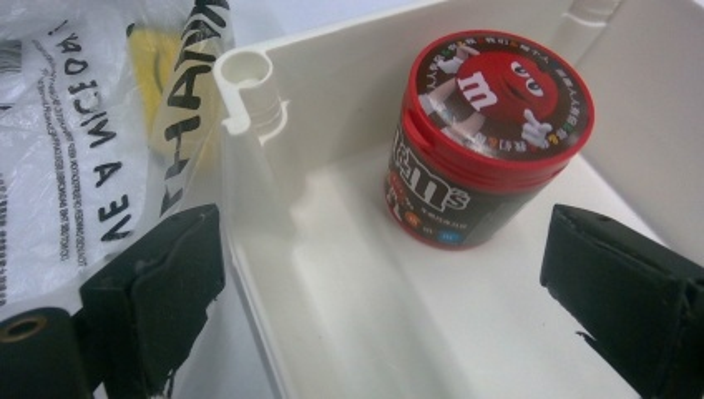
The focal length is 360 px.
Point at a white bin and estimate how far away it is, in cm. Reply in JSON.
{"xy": [249, 82], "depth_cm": 11.8}
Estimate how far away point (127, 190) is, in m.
0.181
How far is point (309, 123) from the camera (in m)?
0.158
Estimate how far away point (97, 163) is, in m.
0.188
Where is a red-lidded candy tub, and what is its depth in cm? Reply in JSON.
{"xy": [482, 132], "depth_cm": 11.4}
